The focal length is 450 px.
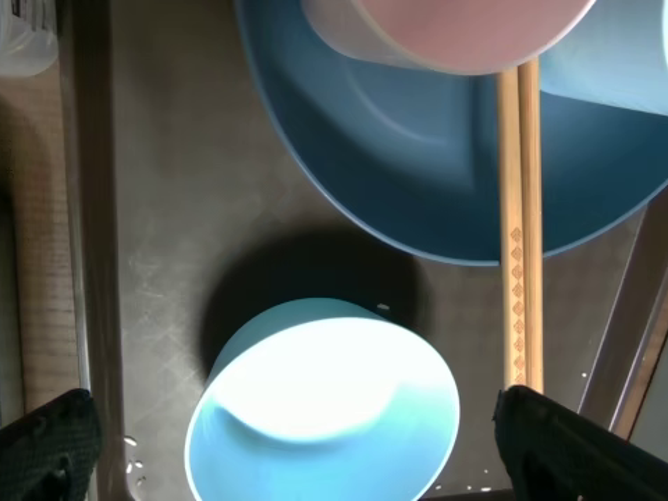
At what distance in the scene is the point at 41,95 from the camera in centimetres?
16.2

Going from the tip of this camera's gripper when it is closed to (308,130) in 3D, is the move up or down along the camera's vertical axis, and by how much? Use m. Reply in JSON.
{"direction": "up", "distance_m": 0.079}

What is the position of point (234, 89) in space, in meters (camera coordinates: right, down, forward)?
(-0.041, -0.065, 0.180)

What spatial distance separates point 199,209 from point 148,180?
0.080 feet

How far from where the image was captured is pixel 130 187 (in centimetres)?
18.0

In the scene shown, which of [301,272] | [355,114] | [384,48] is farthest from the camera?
[301,272]

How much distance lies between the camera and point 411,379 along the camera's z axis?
23.0 cm

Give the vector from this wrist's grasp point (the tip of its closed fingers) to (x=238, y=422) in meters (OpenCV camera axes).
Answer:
(-0.039, 0.054, 0.132)

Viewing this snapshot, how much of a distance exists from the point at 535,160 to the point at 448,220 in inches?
1.64

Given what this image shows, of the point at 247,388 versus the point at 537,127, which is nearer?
the point at 537,127

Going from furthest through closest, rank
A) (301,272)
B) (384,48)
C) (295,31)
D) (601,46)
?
1. (301,272)
2. (295,31)
3. (601,46)
4. (384,48)

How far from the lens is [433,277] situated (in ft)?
0.772

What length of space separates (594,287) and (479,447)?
0.116 metres

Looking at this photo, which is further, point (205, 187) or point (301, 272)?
point (301, 272)

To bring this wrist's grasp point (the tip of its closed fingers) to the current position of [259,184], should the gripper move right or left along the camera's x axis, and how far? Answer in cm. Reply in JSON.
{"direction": "left", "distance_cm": 2.3}

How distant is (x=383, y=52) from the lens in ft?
0.397

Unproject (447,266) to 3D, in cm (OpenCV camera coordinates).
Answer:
(5.7, 0.8, 23.6)

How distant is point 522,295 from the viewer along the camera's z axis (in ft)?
0.586

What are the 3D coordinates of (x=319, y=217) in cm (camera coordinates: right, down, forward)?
(-0.7, -1.5, 20.8)

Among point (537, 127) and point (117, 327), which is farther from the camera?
point (117, 327)

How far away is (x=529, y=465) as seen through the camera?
82 millimetres

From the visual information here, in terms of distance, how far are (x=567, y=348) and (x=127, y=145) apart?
0.856 feet

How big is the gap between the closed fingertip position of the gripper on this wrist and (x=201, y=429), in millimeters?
112

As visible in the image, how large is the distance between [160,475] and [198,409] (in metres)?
0.091

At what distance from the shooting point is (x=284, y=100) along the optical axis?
158 mm

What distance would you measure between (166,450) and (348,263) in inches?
5.26

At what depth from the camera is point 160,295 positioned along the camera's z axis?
0.198 meters
